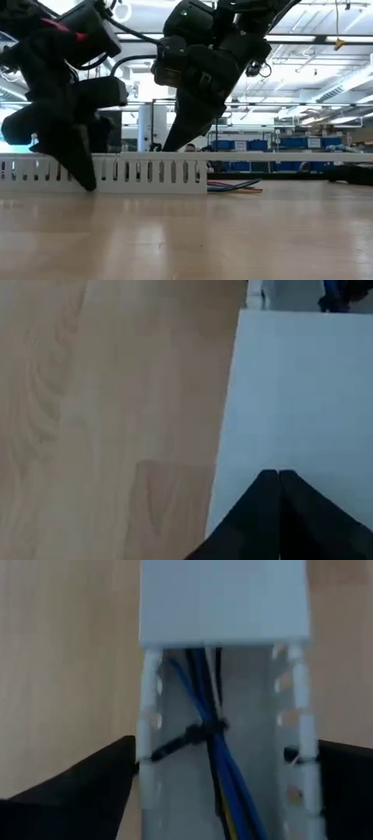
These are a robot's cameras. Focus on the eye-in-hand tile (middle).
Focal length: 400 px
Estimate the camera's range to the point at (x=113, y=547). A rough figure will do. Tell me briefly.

The depth of the point at (x=113, y=547) is 16 centimeters.

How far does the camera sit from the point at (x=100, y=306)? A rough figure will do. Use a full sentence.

Measured from the camera, the point at (x=100, y=306) is 17 centimeters away.

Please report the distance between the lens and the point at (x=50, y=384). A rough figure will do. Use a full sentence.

The camera's distance to the point at (x=50, y=384) comes out to 18 centimeters.

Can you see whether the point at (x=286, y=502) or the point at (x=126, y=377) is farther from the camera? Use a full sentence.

Of the two, the point at (x=286, y=502) and the point at (x=126, y=377), the farther is the point at (x=126, y=377).

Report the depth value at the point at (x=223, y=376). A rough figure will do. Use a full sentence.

The camera's distance to the point at (x=223, y=376) comes out to 15 centimeters.

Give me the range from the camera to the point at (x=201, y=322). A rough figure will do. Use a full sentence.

Seen from the camera, the point at (x=201, y=322) lies at a depth of 16 centimeters.

